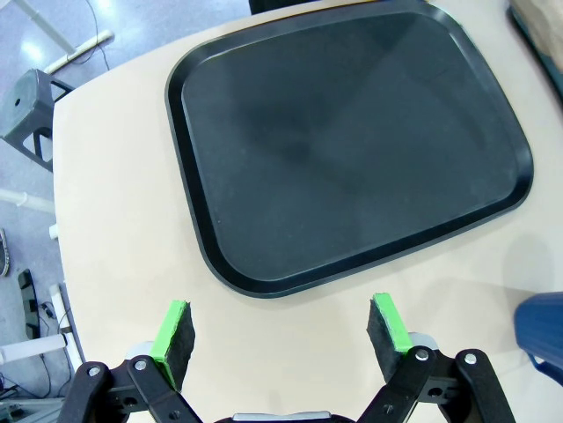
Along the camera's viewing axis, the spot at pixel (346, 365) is 253 mm out.
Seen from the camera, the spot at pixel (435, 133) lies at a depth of 275 mm.
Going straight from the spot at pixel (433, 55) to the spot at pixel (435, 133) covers 99 mm.
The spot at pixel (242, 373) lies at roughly 258 mm from the camera.
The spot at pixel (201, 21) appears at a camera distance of 1326 mm.
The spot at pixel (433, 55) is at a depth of 289 mm.
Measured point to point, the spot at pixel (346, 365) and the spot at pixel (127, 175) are 274 mm apart.
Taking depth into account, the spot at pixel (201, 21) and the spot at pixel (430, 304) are 1578 mm apart.
